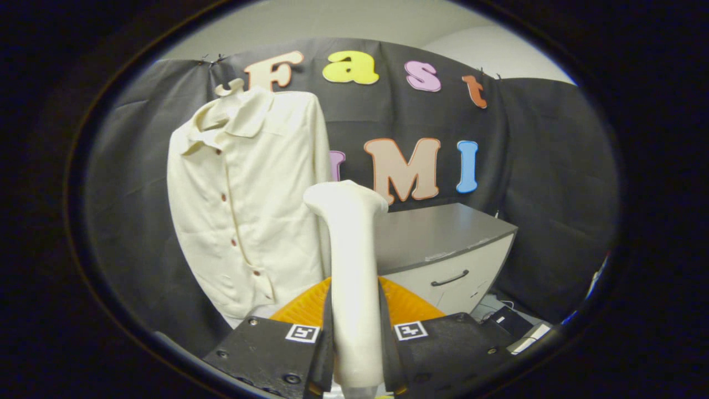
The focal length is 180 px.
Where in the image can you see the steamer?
[351, 266]

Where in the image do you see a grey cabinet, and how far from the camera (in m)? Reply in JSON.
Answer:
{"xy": [443, 244], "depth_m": 0.386}

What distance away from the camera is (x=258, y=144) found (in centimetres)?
27.9

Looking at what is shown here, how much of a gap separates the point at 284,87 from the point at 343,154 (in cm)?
41.8

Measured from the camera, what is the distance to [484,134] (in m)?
0.735

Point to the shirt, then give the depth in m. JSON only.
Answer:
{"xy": [250, 204], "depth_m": 0.298}

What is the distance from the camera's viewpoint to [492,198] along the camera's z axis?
857 mm

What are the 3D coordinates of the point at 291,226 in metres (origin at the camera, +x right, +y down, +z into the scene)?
(-0.126, 0.042, 0.316)

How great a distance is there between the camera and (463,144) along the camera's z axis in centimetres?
73.0

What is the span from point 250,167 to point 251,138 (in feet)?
0.209

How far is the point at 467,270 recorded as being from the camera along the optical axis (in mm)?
379

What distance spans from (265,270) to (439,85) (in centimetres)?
105.1

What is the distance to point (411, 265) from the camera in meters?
0.331

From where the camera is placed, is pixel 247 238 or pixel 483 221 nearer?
pixel 247 238

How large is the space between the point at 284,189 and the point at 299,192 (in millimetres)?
27

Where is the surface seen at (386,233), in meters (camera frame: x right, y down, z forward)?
(0.074, 0.082, 0.484)

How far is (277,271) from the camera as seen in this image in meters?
0.325

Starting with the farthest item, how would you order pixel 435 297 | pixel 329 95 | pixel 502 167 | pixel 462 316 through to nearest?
pixel 502 167, pixel 329 95, pixel 435 297, pixel 462 316

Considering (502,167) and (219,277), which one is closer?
(219,277)

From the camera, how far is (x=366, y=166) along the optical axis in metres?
0.699
